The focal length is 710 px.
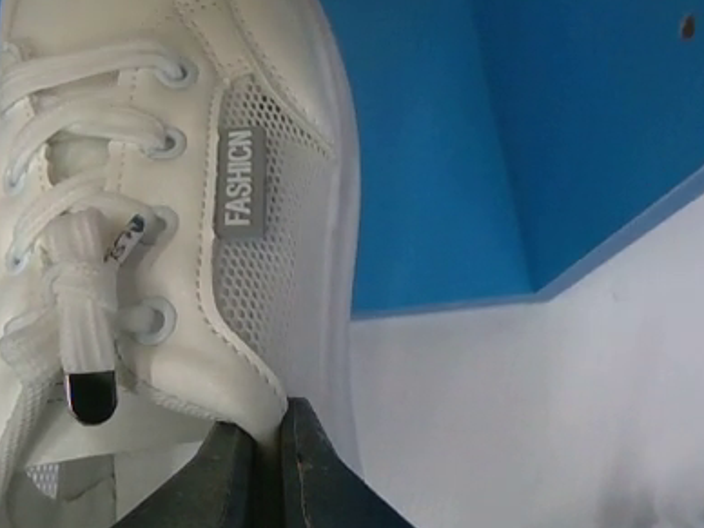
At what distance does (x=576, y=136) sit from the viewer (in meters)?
0.259

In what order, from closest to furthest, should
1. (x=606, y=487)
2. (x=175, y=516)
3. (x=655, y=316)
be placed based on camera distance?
(x=175, y=516), (x=606, y=487), (x=655, y=316)

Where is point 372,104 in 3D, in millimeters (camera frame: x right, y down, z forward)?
(8, -70, 321)

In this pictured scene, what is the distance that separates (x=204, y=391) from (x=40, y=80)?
0.255ft

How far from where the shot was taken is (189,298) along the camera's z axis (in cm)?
13.1

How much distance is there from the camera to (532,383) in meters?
0.300

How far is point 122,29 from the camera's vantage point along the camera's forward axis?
0.155m

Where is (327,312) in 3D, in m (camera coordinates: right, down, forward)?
(-0.006, 0.011, 0.157)

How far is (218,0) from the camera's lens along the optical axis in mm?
160

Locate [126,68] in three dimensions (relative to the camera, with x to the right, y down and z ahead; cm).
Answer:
(-4.8, -4.1, 15.0)

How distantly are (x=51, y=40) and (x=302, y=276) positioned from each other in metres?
0.076

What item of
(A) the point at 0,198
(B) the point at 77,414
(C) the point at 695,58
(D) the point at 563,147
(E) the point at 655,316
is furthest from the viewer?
(E) the point at 655,316

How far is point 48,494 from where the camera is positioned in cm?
13.3

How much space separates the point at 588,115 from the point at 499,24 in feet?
0.284

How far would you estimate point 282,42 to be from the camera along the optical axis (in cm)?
16.1

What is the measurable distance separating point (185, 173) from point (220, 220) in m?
0.012

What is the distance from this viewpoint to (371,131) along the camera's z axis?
1.040 feet

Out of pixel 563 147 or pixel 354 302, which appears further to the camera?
pixel 354 302

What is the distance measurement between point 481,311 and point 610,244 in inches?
2.94

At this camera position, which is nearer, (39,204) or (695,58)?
(39,204)

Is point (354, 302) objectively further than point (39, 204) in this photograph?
Yes

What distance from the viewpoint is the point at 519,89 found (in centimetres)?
30.2

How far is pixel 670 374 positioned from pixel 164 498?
273 mm
